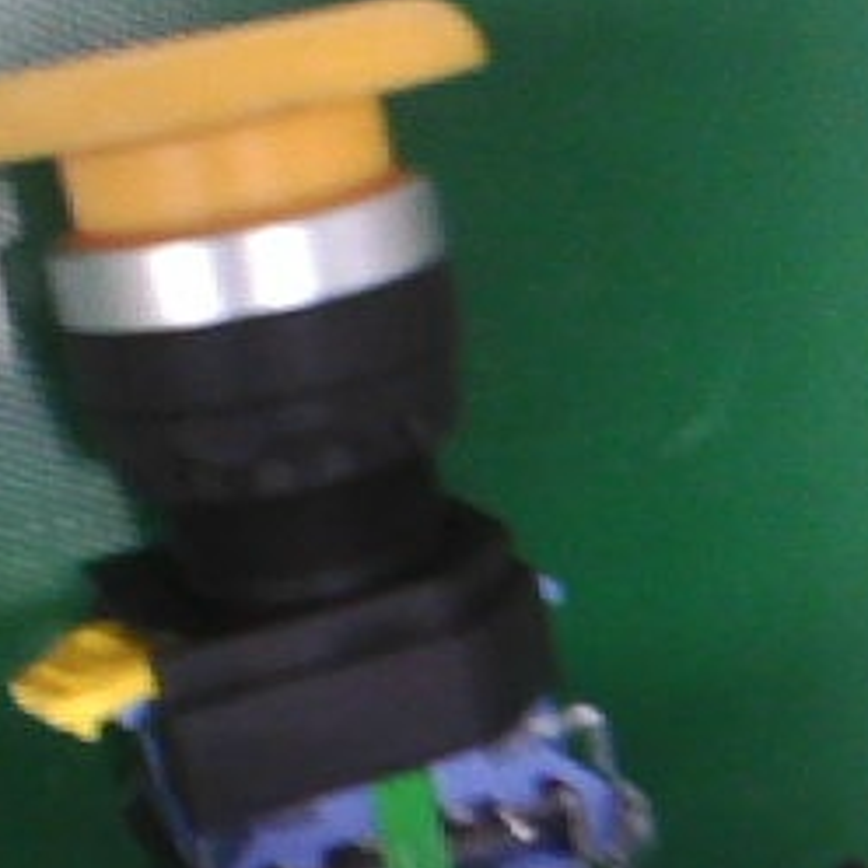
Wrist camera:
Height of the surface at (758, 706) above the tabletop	0mm
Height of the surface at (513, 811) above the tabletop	19mm
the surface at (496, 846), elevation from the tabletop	19mm
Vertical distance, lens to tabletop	147mm
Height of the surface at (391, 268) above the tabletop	28mm
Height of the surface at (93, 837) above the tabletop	0mm
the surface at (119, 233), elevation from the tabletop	24mm
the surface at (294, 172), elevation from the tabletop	28mm
